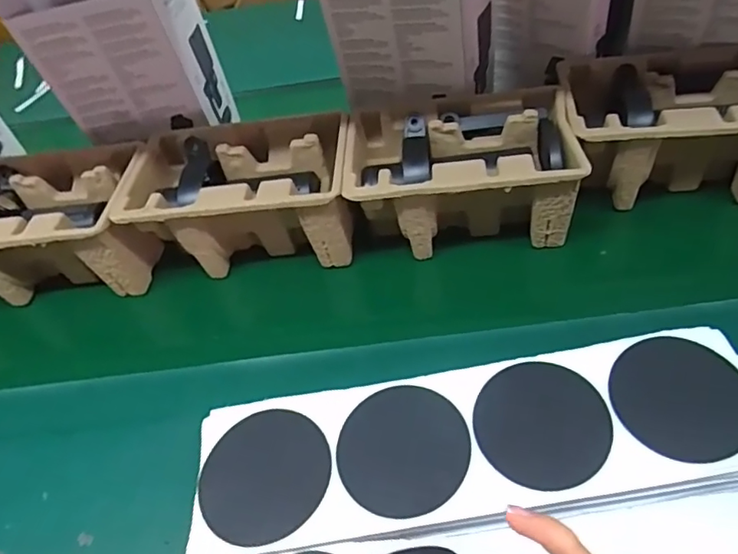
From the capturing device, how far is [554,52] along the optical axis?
0.620m

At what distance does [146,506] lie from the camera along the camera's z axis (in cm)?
44.1

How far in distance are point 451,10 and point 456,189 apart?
0.198 m

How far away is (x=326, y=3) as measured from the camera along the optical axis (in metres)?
0.573

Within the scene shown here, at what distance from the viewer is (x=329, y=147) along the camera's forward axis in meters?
0.578

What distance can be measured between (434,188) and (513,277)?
15.7 centimetres

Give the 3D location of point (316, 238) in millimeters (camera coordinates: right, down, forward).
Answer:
(-52, -39, 547)

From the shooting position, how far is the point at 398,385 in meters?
0.416

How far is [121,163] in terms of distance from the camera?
59.8cm

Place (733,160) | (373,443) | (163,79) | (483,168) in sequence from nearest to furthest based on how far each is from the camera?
(373,443), (483,168), (733,160), (163,79)

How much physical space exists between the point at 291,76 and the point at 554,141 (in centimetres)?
68.0

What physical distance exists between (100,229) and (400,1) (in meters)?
0.369

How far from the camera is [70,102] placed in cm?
64.2

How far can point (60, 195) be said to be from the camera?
62.7cm

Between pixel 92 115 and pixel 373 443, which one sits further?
pixel 92 115

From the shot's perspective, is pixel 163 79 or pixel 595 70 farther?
pixel 163 79

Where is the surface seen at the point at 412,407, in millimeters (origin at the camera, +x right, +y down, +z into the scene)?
(33, 98, 401)

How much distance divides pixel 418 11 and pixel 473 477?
0.449 metres

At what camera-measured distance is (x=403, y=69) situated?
594 millimetres

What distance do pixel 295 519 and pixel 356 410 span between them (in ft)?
0.279

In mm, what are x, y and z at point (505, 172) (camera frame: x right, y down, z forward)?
(124, -95, 478)

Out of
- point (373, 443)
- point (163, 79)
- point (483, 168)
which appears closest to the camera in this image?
point (373, 443)

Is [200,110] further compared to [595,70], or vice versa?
[200,110]
